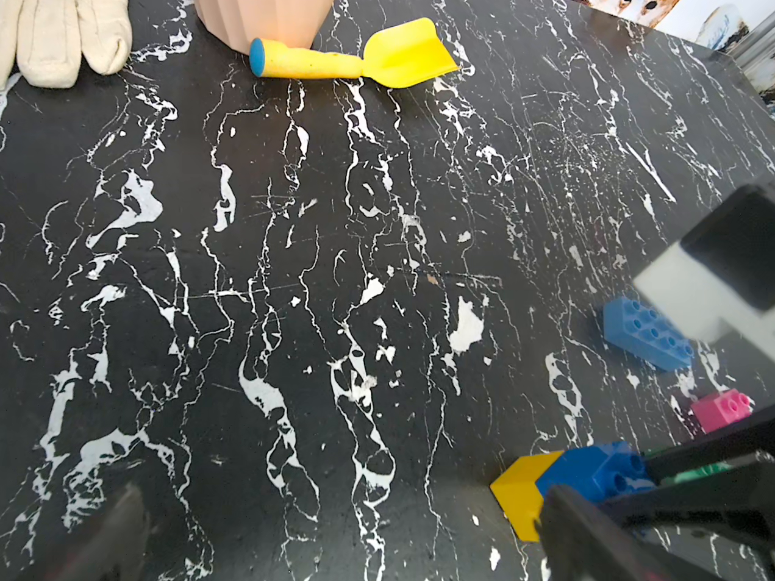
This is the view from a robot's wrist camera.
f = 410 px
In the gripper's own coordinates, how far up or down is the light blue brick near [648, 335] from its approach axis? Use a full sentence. For the arm to point straight at the light blue brick near [648, 335], its up/down shift in the gripper's frame is 0.092 m down.
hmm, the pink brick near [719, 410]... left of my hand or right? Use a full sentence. With the gripper as reference, the pink brick near [719, 410] sits to the right.
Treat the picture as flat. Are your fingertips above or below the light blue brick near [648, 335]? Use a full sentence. The fingertips appear below the light blue brick near [648, 335] in the picture.
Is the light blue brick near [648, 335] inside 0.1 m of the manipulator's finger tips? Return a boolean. false
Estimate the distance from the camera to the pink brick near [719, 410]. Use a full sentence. The pink brick near [719, 410] sits 0.309 m from the camera.
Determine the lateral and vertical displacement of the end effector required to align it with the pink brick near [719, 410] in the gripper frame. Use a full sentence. The alignment correction needed for the pink brick near [719, 410] in the end effector's frame is 0.283 m right and 0.137 m down.
